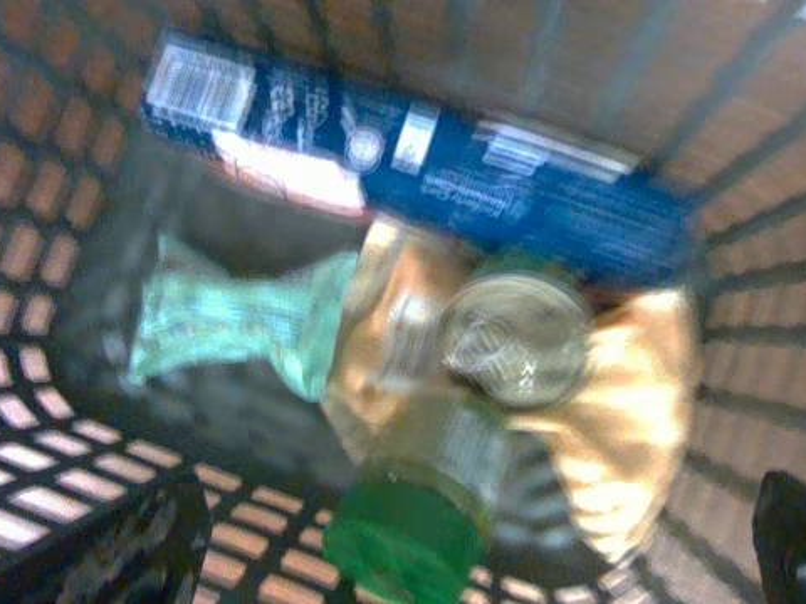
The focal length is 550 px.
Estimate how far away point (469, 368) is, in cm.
26.8
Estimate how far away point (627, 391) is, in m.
0.287
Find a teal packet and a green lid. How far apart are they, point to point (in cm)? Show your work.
Teal packet: at (215, 317), depth ≈ 27.9 cm
Green lid: at (402, 546), depth ≈ 21.4 cm
Difference in the image plane ≈ 13.8 cm
Depth difference = 27.9 - 21.4 = 6.5 cm
Straight-line distance = √(difference in the image plane² + depth difference²) = √(13.8² + 6.5²) = 15.3 cm
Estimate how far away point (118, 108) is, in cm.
29.5
